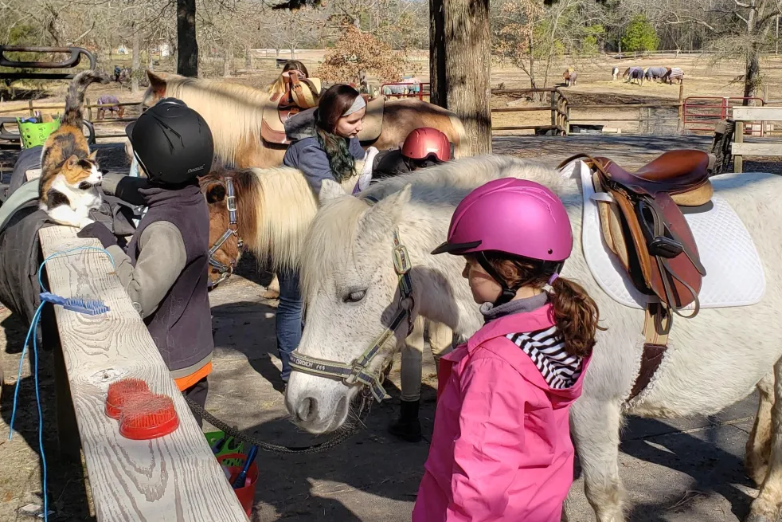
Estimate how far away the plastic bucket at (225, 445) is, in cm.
353.3
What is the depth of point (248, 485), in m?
3.357
